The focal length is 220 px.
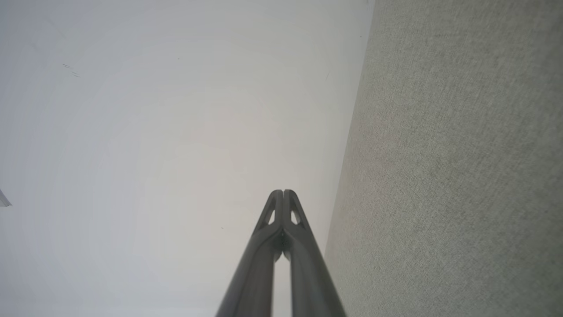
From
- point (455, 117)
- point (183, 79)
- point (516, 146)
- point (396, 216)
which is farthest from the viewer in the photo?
point (183, 79)

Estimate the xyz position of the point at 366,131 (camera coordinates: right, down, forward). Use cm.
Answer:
(12.3, -3.7, 31.0)

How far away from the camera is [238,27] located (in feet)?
1.430

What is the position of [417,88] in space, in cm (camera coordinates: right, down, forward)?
(12.5, -6.2, 19.4)

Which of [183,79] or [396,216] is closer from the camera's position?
[396,216]

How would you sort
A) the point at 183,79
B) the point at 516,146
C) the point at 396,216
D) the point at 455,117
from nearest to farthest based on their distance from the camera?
1. the point at 516,146
2. the point at 455,117
3. the point at 396,216
4. the point at 183,79

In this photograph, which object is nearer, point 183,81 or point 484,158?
point 484,158

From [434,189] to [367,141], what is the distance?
0.140 m

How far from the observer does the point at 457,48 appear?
0.149 m

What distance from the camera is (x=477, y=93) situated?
13.5 cm

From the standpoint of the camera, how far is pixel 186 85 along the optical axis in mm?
465

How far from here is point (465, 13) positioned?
142 millimetres

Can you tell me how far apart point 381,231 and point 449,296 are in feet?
0.330

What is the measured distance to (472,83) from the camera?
138mm

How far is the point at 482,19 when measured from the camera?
12.9 centimetres

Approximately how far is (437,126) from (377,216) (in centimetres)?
14.0

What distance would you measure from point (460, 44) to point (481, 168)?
0.088 meters

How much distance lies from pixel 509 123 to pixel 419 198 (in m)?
0.095

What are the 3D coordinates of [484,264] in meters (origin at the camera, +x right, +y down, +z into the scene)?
(0.130, 0.069, 0.131)

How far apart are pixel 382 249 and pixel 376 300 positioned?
0.238 ft

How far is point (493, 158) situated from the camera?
0.409 feet

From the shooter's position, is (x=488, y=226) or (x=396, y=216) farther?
(x=396, y=216)

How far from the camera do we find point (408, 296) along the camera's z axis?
8.04 inches
